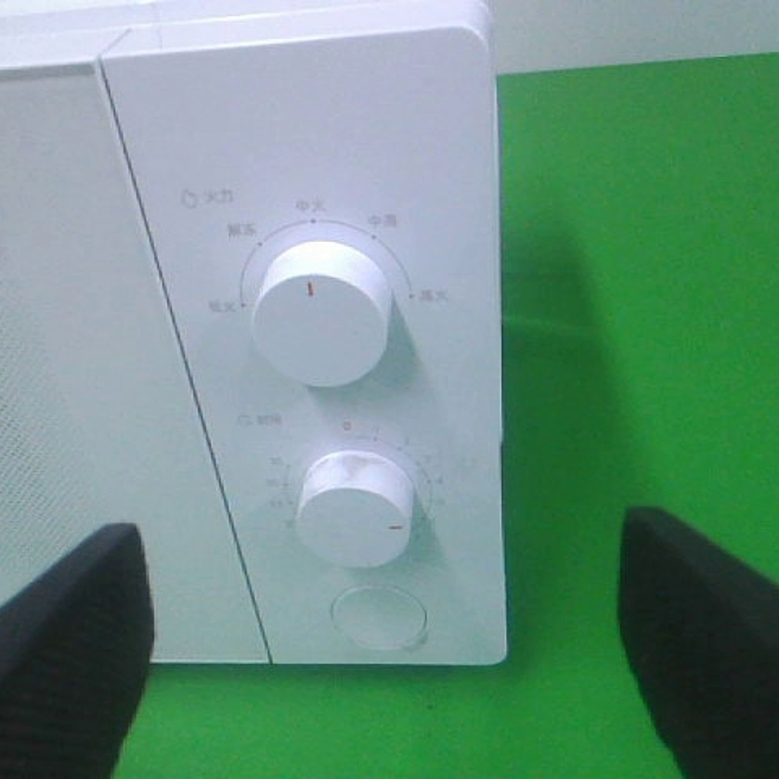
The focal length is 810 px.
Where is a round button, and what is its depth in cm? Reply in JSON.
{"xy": [377, 615], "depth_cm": 30.2}
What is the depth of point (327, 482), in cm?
24.6
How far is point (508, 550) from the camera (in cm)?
37.7
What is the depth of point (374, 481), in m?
0.250
